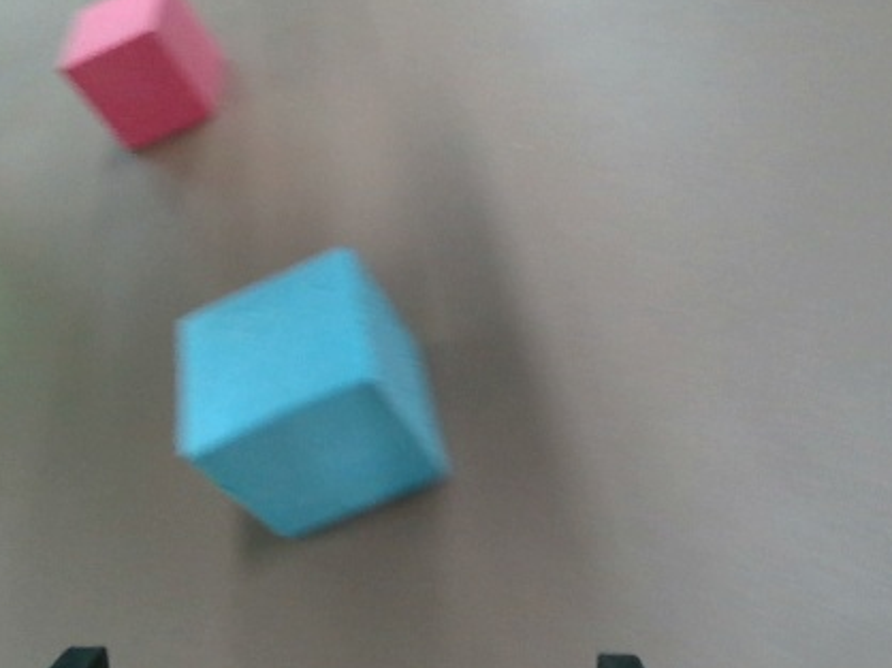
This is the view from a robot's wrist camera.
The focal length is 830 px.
Using only one horizontal arrow key, which one, right or left, walks a crosshair from the light blue foam cube located at (301, 391) onto the red cube located at (144, 62)?
Left.

When the light blue foam cube located at (301, 391) is pulled away from the red cube located at (144, 62), which side of the light blue foam cube located at (301, 391) goes first, left or right?
Right.

Suppose a depth sensor read the light blue foam cube located at (301, 391) as exactly as far away as the red cube located at (144, 62), and the reading for the red cube located at (144, 62) was accurate. Was the reading for the light blue foam cube located at (301, 391) too high or too low?
Too high.

